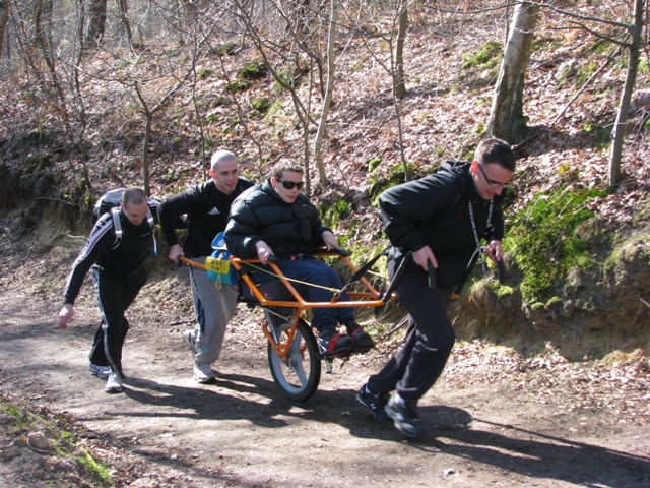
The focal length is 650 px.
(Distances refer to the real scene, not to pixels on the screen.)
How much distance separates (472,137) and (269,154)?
4.05m

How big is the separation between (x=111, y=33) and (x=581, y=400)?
21133mm

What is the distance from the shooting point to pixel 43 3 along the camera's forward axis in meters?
16.0

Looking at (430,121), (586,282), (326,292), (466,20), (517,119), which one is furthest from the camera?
(466,20)

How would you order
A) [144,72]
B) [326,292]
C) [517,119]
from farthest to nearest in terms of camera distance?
[144,72], [517,119], [326,292]

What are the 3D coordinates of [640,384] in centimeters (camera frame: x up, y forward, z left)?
(-119, 553, -267)

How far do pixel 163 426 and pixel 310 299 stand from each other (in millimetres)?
1629

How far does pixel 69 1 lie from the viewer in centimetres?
2811

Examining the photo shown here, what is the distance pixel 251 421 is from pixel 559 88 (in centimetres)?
663

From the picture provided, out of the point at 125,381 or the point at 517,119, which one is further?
the point at 517,119

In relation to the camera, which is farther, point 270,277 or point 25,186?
point 25,186

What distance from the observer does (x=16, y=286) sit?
12359 millimetres

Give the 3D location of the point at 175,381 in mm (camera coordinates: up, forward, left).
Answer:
(-1465, 6965, 1594)

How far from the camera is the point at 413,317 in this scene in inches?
191

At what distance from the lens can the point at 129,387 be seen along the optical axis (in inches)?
264

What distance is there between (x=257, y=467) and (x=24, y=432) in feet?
5.05

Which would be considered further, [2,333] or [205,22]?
[205,22]

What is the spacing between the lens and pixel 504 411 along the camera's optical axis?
5.41 m

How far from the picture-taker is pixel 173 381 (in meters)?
6.96

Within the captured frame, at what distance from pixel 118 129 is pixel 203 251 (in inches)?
334

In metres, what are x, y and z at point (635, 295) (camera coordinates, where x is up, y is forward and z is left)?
(-0.47, 6.05, -2.87)

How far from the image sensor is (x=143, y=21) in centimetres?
1579

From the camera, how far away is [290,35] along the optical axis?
1159cm
